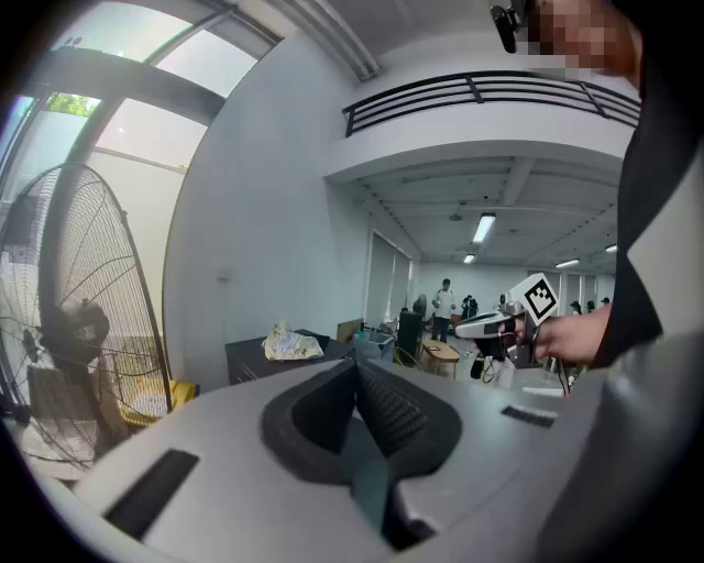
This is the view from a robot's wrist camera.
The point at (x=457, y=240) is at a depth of three hundred ninety centimetres.
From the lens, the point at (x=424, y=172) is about one hundred seventy centimetres away.
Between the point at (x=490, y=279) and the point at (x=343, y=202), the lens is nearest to the point at (x=343, y=202).
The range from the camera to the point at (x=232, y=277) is one hundred centimetres.
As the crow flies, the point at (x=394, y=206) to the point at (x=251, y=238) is two hundred forty-three centimetres.
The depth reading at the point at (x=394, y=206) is two hundred seventy-four centimetres.
